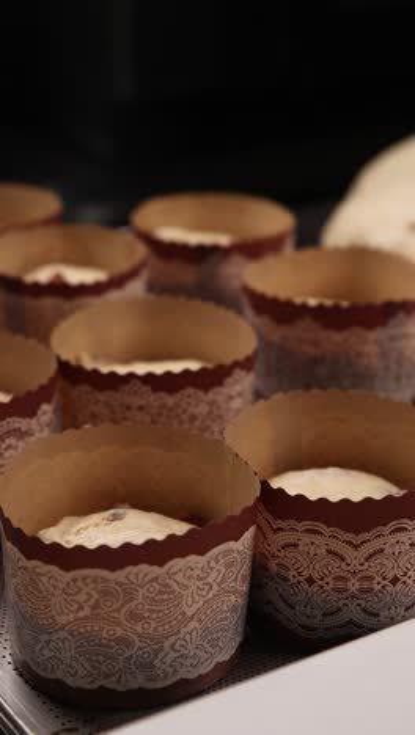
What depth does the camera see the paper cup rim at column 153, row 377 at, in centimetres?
90.7
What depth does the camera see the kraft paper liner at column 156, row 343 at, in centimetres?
102.3
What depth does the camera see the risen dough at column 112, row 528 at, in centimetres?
83.3
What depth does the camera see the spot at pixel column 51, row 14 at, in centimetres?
138.5
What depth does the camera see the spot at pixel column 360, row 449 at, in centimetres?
89.9
